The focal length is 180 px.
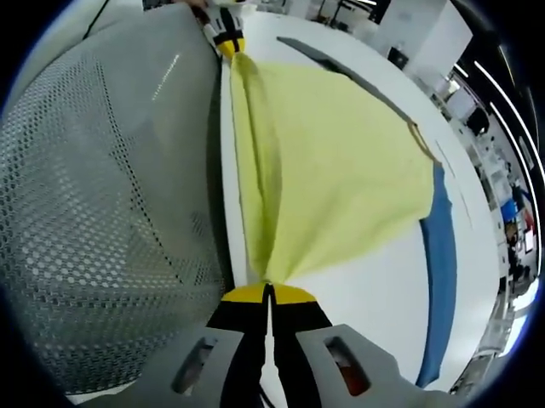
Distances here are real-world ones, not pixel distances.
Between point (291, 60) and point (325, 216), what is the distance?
36.3cm

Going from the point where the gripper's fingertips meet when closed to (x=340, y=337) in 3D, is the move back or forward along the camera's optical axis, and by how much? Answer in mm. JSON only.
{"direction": "back", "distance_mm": 75}

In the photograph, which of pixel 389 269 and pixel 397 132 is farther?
pixel 397 132

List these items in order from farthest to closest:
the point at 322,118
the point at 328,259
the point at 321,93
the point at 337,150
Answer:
the point at 321,93, the point at 322,118, the point at 337,150, the point at 328,259

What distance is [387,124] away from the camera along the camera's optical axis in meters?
0.27

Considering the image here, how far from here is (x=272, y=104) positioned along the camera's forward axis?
0.21m

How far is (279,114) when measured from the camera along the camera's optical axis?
207 millimetres

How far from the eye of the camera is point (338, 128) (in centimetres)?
21.9

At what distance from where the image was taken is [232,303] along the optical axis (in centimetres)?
8.2

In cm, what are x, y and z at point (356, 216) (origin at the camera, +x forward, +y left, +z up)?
(16.4, -8.6, -1.2)

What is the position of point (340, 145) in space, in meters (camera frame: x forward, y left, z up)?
(0.204, -0.088, 0.073)

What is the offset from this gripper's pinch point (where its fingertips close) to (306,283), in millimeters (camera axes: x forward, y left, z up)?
(4, -18, -7)

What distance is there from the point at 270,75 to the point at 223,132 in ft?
0.55

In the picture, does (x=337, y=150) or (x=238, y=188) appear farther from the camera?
(x=337, y=150)

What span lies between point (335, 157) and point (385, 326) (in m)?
0.20

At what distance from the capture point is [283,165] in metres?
0.17

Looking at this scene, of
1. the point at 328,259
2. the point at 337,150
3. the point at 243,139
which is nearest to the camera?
the point at 328,259

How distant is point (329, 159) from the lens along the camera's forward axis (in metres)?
0.19

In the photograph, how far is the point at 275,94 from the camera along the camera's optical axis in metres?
0.23

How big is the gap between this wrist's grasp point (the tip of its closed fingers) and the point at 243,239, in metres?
0.04

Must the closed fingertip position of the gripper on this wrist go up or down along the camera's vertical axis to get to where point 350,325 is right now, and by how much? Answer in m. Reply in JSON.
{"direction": "down", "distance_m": 0.051}

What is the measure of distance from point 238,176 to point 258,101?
122 millimetres

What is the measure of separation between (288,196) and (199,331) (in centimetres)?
12.8

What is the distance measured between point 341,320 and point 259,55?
0.46 m

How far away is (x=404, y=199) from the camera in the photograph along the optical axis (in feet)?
0.63

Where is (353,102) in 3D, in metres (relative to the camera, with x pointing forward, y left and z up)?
(0.267, -0.155, 0.188)

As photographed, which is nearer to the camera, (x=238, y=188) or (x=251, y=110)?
(x=238, y=188)
